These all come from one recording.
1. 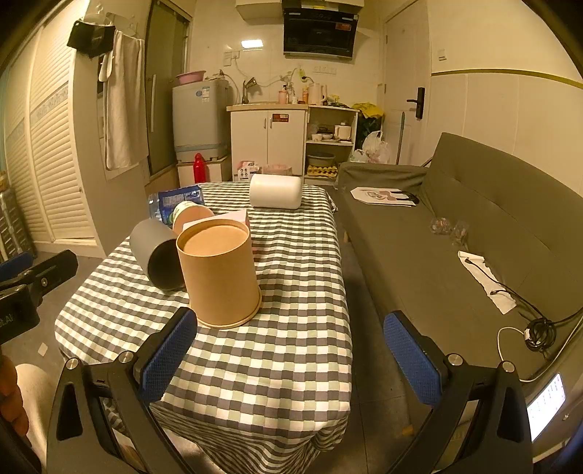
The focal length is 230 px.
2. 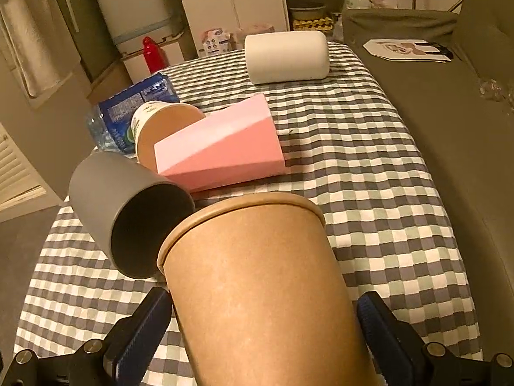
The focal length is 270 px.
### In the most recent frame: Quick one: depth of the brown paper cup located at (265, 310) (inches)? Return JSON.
{"estimate_in": 3.2}

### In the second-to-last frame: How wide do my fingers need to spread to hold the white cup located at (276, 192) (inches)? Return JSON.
{"estimate_in": 2.8}

